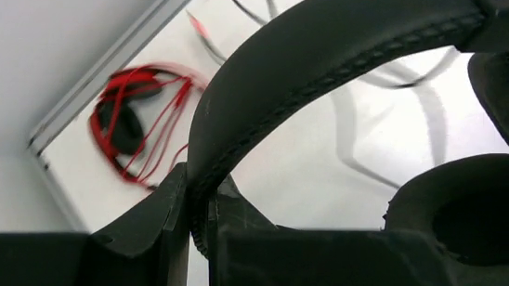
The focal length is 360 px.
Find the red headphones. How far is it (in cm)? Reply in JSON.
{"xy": [115, 126], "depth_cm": 48.3}
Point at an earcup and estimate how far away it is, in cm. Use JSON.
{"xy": [456, 203], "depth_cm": 16.3}
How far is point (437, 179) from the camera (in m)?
0.17
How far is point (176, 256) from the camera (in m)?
0.09
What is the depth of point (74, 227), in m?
0.60
